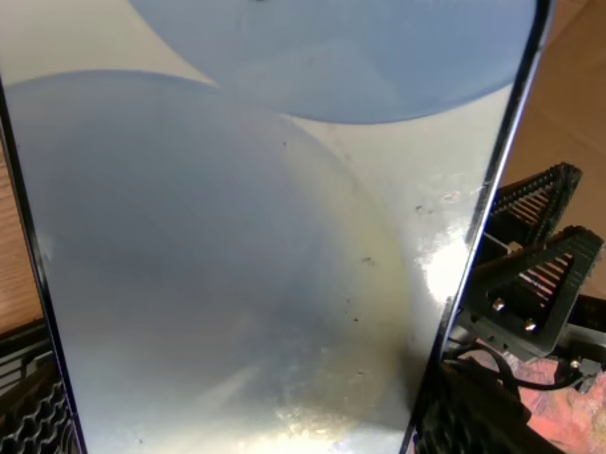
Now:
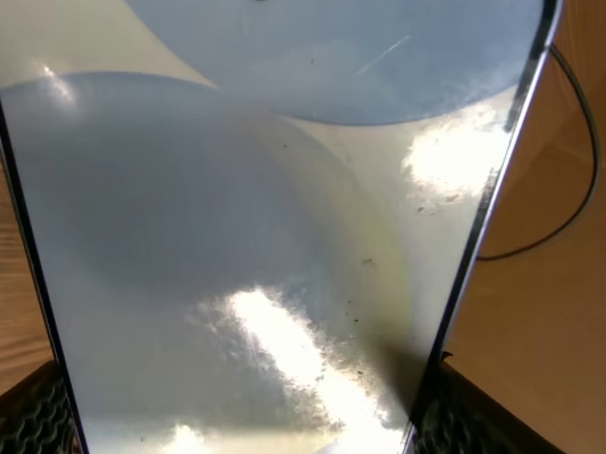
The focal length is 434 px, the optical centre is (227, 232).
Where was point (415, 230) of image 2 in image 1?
moved
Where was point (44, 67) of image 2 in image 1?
moved
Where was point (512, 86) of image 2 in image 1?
moved
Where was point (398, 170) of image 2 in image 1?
moved
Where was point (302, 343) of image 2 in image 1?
moved
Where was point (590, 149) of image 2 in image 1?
out of view
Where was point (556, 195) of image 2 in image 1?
out of view
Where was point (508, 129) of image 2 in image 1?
moved
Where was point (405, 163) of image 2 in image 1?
moved
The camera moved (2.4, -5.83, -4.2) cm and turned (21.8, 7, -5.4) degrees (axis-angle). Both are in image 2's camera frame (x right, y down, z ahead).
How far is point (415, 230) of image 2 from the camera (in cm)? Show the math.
Match in image 1: it moved, so can't triangulate
Depth by eye ~ 7.3 cm
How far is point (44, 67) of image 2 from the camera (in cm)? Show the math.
Match in image 1: it moved, so can't triangulate
Depth by eye ~ 6.2 cm
